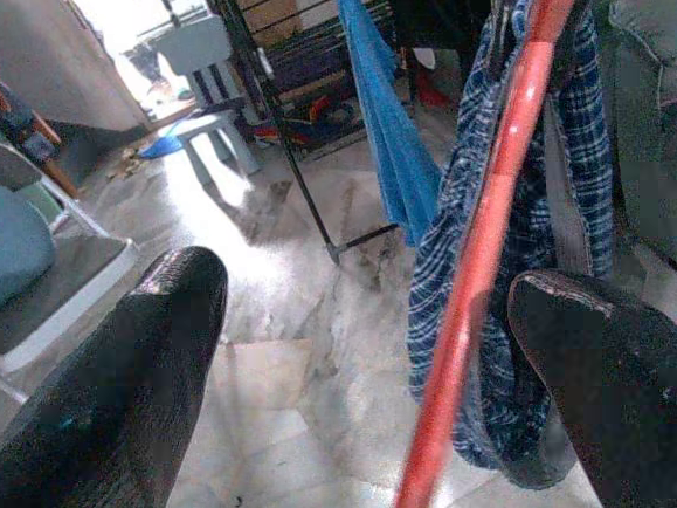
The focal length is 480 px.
From the camera, how far is the point at x=533, y=336 (centimetres)?
9.4
If you stretched a string from the point at x=343, y=372 straight to the point at x=387, y=94, how long would it be (centimetres)?
65.1
Please determine whether the point at x=334, y=290 is closer to the camera than the point at x=589, y=324.
No
